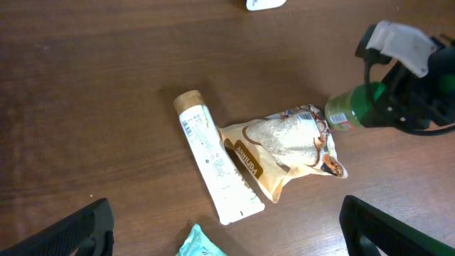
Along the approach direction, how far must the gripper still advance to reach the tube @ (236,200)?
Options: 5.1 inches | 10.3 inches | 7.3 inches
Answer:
7.3 inches
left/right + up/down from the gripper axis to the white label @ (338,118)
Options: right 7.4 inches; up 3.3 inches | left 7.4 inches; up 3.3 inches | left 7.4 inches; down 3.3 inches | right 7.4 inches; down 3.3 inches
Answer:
right 7.4 inches; down 3.3 inches
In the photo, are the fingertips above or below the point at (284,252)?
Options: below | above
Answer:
above
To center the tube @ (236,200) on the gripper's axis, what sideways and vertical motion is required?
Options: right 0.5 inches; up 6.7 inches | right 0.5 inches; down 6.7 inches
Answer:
right 0.5 inches; down 6.7 inches
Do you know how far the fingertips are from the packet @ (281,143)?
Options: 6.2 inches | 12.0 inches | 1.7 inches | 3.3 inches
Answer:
12.0 inches
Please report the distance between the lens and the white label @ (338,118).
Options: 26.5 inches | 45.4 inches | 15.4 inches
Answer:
15.4 inches
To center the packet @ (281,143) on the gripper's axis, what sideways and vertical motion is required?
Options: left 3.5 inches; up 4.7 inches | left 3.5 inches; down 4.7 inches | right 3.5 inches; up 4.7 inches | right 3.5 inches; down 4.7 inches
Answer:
right 3.5 inches; down 4.7 inches
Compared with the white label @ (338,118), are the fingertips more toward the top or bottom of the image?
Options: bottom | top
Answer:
bottom
